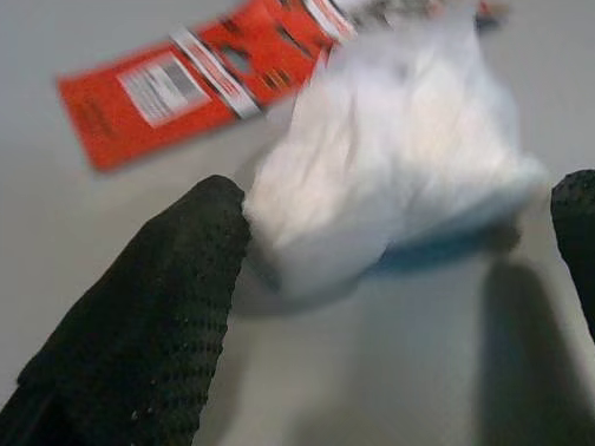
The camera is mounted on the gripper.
To fit around the white tissue at pixel x=398, y=151, the fingers should spread 0.062 m.
